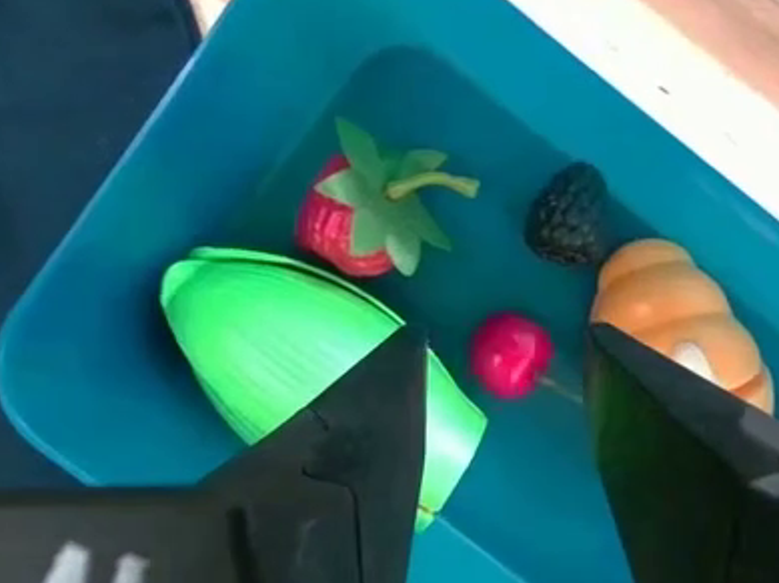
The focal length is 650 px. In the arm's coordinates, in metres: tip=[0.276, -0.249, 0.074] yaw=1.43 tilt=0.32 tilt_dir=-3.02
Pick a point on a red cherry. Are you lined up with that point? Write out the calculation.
Red cherry: pixel (503, 355)
Going straight down, the gripper lands at: (508, 289)
Error right in the image ≈ -0.001 m
Error up in the image ≈ -0.017 m
Image right, in the arm's axes = (cos(yaw), sin(yaw)) = (cos(1.43), sin(1.43)) = (0.140, 0.990)
Image up, in the arm's axes = (-sin(yaw), cos(yaw)) = (-0.990, 0.140)
Move = error right * image right + error up * image up = -0.001 * (0.140, 0.990) + (-0.017) * (-0.990, 0.140) = (0.017, -0.003) m
Goal = tip + move = (0.276, -0.249) + (0.017, -0.003) = (0.293, -0.252) m
Length of the move = sqrt(0.017^2 + (-0.003)^2) = 0.017 m
Lined up (within 0.02 m)? 0.017 < 0.02, so yes
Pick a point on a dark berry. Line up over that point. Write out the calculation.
Dark berry: pixel (565, 213)
Going straight down, the gripper lands at: (508, 289)
Error right in the image ≈ 0.015 m
Error up in the image ≈ 0.023 m
Image right, in the arm's axes = (cos(yaw), sin(yaw)) = (cos(1.43), sin(1.43)) = (0.140, 0.990)
Image up, in the arm's axes = (-sin(yaw), cos(yaw)) = (-0.990, 0.140)
Move = error right * image right + error up * image up = 0.015 * (0.140, 0.990) + 0.023 * (-0.990, 0.140) = (-0.021, 0.018) m
Goal = tip + move = (0.276, -0.249) + (-0.021, 0.018) = (0.255, -0.231) m
Length of the move = sqrt((-0.021)^2 + 0.018^2) = 0.028 m
Already lined up (within 0.02 m)? 0.028 >= 0.02, so no
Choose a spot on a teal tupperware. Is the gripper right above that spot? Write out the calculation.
Teal tupperware: pixel (99, 349)
Going straight down, the gripper lands at: (508, 289)
Error right in the image ≈ -0.098 m
Error up in the image ≈ -0.010 m
Image right, in the arm's axes = (cos(yaw), sin(yaw)) = (cos(1.43), sin(1.43)) = (0.140, 0.990)
Image up, in the arm's axes = (-sin(yaw), cos(yaw)) = (-0.990, 0.140)
Move = error right * image right + error up * image up = -0.098 * (0.140, 0.990) + (-0.010) * (-0.990, 0.140) = (-0.004, -0.098) m
Goal = tip + move = (0.276, -0.249) + (-0.004, -0.098) = (0.272, -0.347) m
Length of the move = sqrt((-0.004)^2 + (-0.098)^2) = 0.098 m
Lined up (within 0.02 m)? 0.098 >= 0.02, so no
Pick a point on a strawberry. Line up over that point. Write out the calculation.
Strawberry: pixel (349, 221)
Going straight down, the gripper lands at: (508, 289)
Error right in the image ≈ -0.038 m
Error up in the image ≈ 0.021 m
Image right, in the arm's axes = (cos(yaw), sin(yaw)) = (cos(1.43), sin(1.43)) = (0.140, 0.990)
Image up, in the arm's axes = (-sin(yaw), cos(yaw)) = (-0.990, 0.140)
Move = error right * image right + error up * image up = -0.038 * (0.140, 0.990) + 0.021 * (-0.990, 0.140) = (-0.026, -0.035) m
Goal = tip + move = (0.276, -0.249) + (-0.026, -0.035) = (0.250, -0.284) m
Length of the move = sqrt((-0.026)^2 + (-0.035)^2) = 0.044 m
Already lined up (within 0.02 m)? 0.044 >= 0.02, so no
